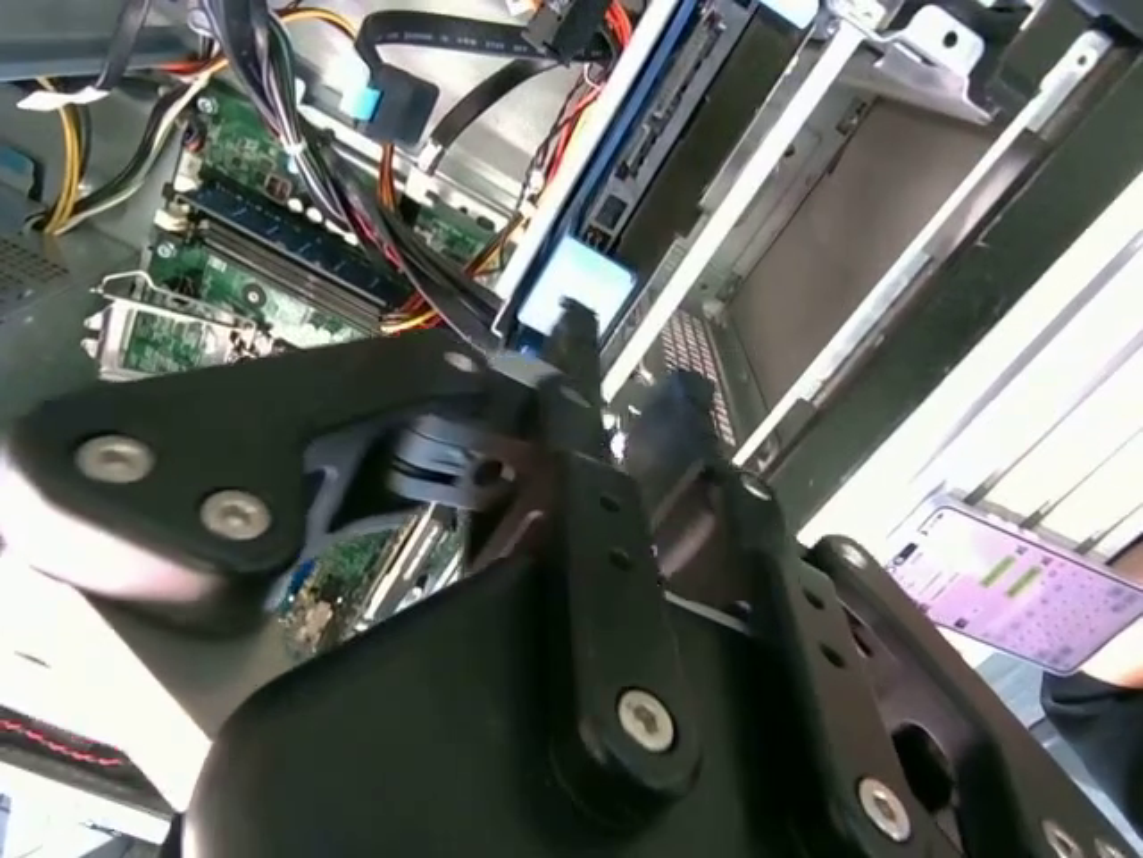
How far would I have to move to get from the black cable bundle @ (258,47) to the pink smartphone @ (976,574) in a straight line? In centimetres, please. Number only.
43.4
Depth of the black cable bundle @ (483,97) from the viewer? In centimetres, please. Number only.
25.7
